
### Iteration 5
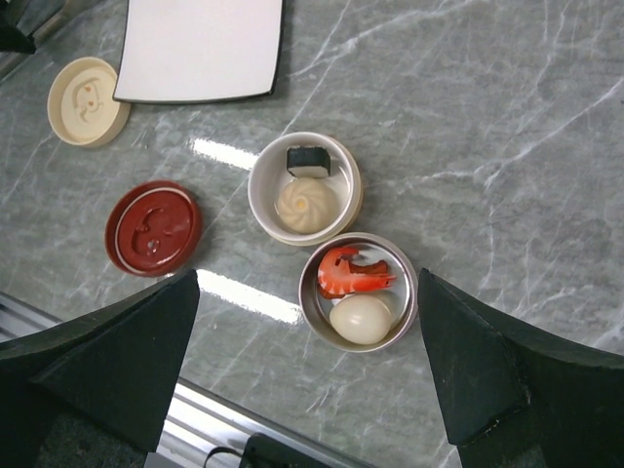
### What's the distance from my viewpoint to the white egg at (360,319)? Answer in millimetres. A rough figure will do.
368 millimetres.

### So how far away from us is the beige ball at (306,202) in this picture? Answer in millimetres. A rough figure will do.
385 millimetres.

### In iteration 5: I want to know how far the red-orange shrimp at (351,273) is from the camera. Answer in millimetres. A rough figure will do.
374 millimetres.

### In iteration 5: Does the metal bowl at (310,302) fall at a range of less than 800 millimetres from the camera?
Yes.


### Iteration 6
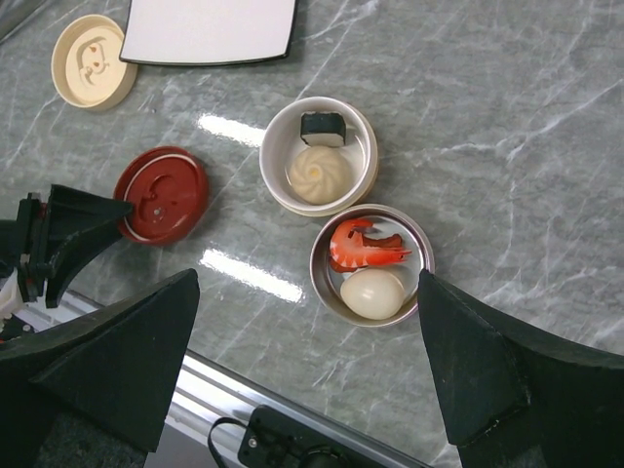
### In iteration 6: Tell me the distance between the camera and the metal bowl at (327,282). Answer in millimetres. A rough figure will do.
388 millimetres.

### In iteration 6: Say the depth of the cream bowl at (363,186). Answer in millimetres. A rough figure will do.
356 millimetres.

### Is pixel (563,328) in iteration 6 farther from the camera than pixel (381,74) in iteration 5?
No.

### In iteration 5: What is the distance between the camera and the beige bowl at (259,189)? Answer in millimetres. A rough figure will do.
404 millimetres.

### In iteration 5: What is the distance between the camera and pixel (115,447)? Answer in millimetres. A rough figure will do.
91 millimetres.

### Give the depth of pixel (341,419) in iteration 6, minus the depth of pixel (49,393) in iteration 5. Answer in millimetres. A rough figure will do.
339 millimetres.

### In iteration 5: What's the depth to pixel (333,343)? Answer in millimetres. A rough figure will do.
372 millimetres.

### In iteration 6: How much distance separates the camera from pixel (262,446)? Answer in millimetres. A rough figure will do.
423 millimetres.

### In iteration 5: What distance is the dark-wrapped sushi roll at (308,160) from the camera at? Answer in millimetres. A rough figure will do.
380 millimetres.

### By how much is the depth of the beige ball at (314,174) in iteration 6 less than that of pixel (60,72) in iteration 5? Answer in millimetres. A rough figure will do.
136 millimetres.

